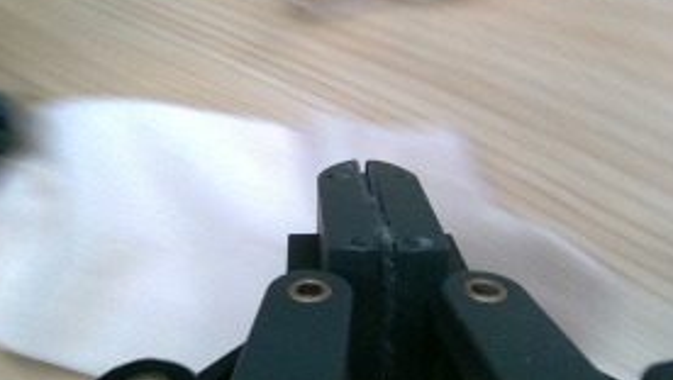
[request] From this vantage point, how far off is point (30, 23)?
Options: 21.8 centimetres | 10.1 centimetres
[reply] 21.8 centimetres
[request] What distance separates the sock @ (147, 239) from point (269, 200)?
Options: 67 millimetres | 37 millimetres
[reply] 37 millimetres
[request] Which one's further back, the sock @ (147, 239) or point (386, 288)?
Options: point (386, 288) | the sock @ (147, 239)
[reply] the sock @ (147, 239)
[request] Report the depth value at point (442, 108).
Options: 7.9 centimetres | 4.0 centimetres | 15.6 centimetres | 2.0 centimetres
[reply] 15.6 centimetres
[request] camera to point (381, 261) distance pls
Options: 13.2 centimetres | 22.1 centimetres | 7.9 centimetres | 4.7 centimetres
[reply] 7.9 centimetres
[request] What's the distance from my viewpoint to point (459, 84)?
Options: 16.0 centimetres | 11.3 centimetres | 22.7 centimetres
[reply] 16.0 centimetres
